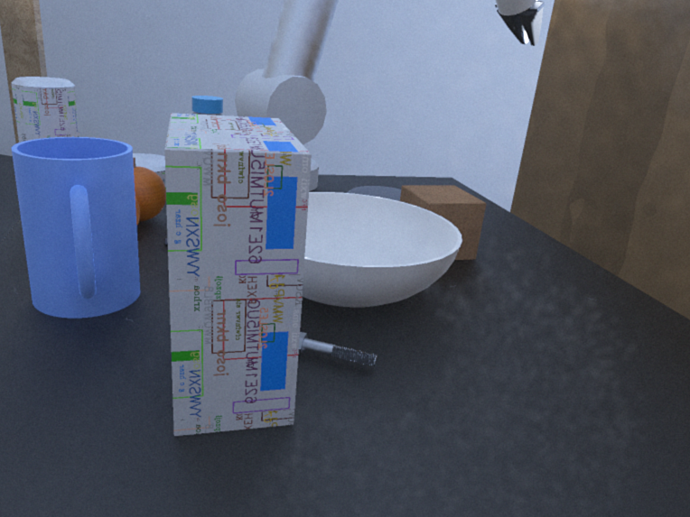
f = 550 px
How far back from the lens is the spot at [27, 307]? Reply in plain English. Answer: The camera depth at the spot at [27, 307] is 39.2 centimeters.
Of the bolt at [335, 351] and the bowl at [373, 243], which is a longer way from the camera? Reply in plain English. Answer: Of the bolt at [335, 351] and the bowl at [373, 243], the more remote from the camera is the bowl.
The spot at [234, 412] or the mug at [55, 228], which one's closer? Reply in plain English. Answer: Comparing the mug at [55, 228] and the spot at [234, 412], the smaller distance from the camera belongs to the spot at [234, 412].
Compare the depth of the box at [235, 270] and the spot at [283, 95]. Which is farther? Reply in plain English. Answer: Between the box at [235, 270] and the spot at [283, 95], the more distant from the lens is the spot at [283, 95].
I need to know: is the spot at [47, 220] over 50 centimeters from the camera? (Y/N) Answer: N
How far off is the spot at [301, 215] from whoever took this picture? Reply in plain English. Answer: The camera is separated from the spot at [301, 215] by 25.5 centimeters.
